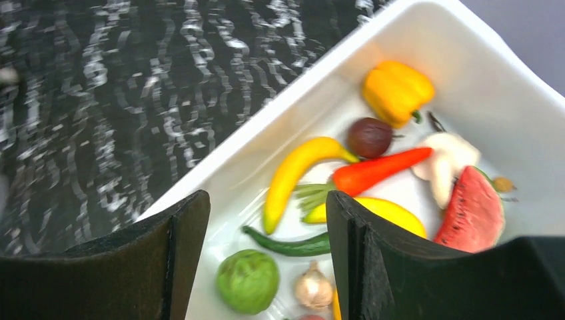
Next, the distance between the surface at column 94, row 171 and the surface at column 270, row 215. [centimeters] Write numbers in words. Answer: Twenty-six centimetres
What's the camera's distance to the surface at column 329, row 12? [centimeters] Write numbers in words. Answer: Forty-six centimetres
Need the closer of the surface at column 32, row 163 and the surface at column 548, row 40 to the camera. Answer: The surface at column 548, row 40
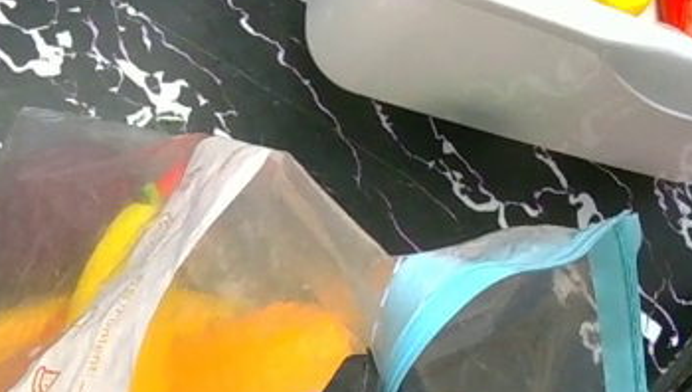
Next, the distance between the surface at column 293, row 181 and the surface at column 400, row 143. [centimeters] Write numbers in words. Answer: Twenty-three centimetres
What's the camera's distance to the surface at column 520, row 147? [centimeters] Write numbers in words. Answer: Forty-seven centimetres
Need the closer of the surface at column 293, row 181 and the surface at column 400, row 143 to the camera. Answer: The surface at column 293, row 181
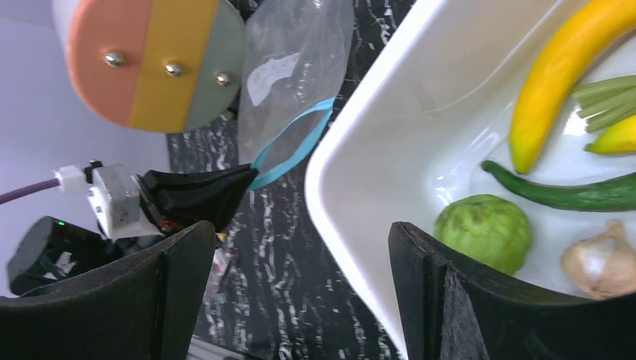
Next, the distance between the surface at column 263, row 230 and the surface at column 191, row 245. [centimeters] Write numbers in words. Answer: Forty-seven centimetres
What's the camera's distance to the surface at column 464, row 139? [centimeters] Write numbers in words. Answer: Thirty-two centimetres
Need the closer of the surface at column 49, row 353 and the surface at column 270, row 72 to the camera. Answer: The surface at column 49, row 353
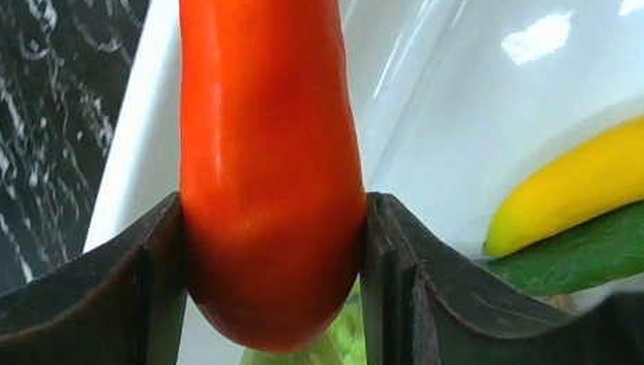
Next, the distance between the surface at column 109, row 144 and the surface at column 395, row 224. [centimeters] Write numbers in words. Answer: Thirty-nine centimetres
What's the camera's distance to the surface at column 522, row 203? [centimeters] Write numbers in words. Answer: Twenty-eight centimetres
Need the closer of the surface at column 247, row 278 and the surface at column 486, row 299 to the camera. Answer: The surface at column 486, row 299
